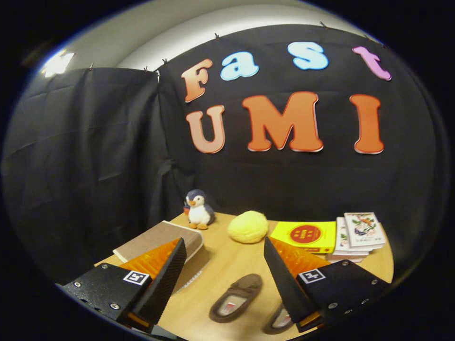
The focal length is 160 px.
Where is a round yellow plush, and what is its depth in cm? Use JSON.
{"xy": [248, 226], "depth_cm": 58.1}
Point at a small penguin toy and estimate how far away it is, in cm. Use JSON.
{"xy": [199, 210], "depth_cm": 75.8}
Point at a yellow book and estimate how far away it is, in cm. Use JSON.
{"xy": [304, 235], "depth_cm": 50.3}
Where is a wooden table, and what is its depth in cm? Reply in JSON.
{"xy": [222, 262], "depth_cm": 50.1}
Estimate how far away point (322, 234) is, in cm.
46.8
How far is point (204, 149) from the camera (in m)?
0.979
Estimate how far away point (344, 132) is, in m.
0.504
